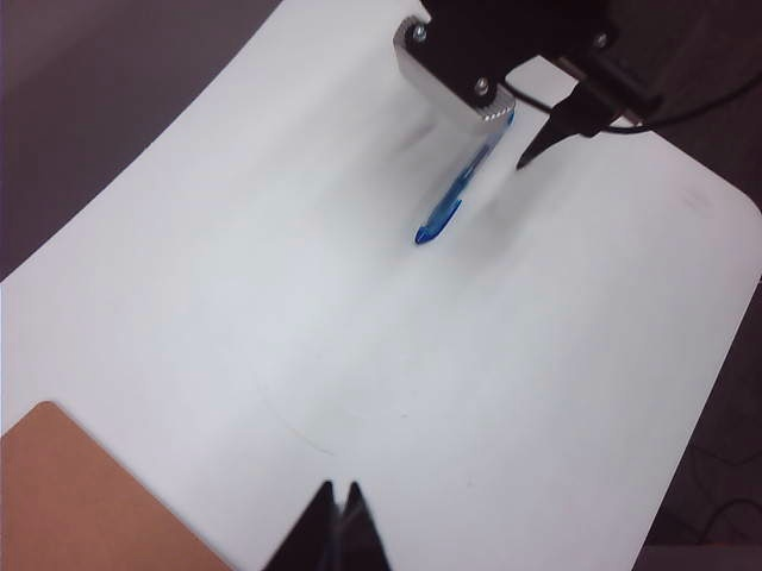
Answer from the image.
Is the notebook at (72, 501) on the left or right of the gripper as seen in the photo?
Left, as far as I can tell.
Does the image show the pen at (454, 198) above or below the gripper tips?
The pen at (454, 198) appears above the gripper tips in the image.
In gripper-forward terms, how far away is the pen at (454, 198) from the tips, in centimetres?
It's 33.3 cm.
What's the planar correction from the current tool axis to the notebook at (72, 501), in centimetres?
Move 17.7 cm left and 18.2 cm down.
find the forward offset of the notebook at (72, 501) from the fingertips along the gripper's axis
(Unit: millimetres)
Looks like 148 mm.
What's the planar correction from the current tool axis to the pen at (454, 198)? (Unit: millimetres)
Move 55 mm right and 62 mm down.
